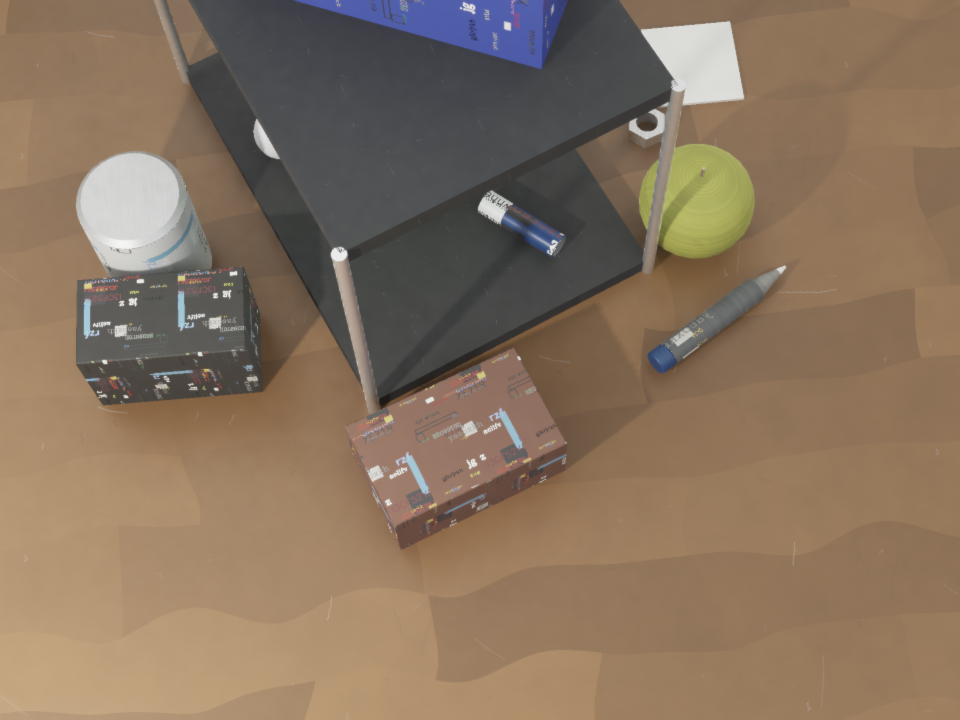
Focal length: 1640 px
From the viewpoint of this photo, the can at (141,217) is 108.8 cm away.
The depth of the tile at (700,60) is 125.1 cm.
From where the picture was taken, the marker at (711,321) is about 115.1 cm away.
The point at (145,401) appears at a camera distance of 115.4 cm.
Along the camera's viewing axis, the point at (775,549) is 110.6 cm out.
